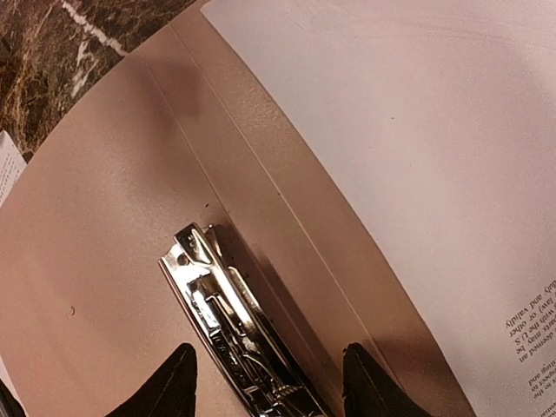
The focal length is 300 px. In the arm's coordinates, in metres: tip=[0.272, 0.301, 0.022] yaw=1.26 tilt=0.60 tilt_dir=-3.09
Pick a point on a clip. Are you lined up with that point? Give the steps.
Clip: at (230, 321)
Going straight down, the gripper lands at: (272, 358)
Error right in the picture ≈ -0.015 m
Error up in the picture ≈ 0.013 m
Picture right, in the arm's axes = (cos(yaw), sin(yaw)) = (cos(1.26), sin(1.26)) = (0.306, 0.952)
Picture up, in the arm's axes = (-sin(yaw), cos(yaw)) = (-0.952, 0.306)
Move = error right × picture right + error up × picture up = -0.015 × (0.306, 0.952) + 0.013 × (-0.952, 0.306) = (-0.017, -0.010) m
Target = tip + move = (0.272, 0.301) + (-0.017, -0.010) = (0.255, 0.291) m
Length of the move = √((-0.017)² + (-0.010)²) = 0.01972 m
Lined up (within 0.02 m)? 0.01972 < 0.02, so yes
